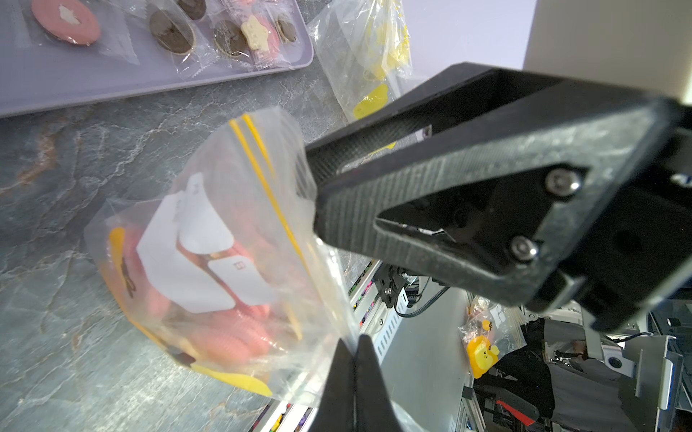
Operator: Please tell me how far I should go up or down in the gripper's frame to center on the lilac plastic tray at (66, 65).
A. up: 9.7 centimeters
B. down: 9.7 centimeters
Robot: A. up: 9.7 centimeters
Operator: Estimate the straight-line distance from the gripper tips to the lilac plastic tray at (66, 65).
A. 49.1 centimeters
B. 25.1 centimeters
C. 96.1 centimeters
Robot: B. 25.1 centimeters
